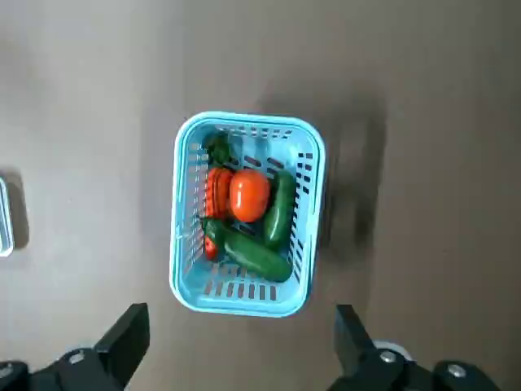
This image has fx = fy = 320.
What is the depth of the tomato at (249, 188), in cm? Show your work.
Actual size ≈ 8.7 cm
Edges: (248, 222), (251, 170)
Apparent size = √((251 − 248)² + (222 − 170)²) = 52 px
Distance from the camera = focal length × actual size ÷ apparent size = 320 × 8.7 ÷ 52 = 53.5 cm
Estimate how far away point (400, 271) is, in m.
0.597
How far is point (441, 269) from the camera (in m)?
0.596
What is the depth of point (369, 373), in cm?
9.1
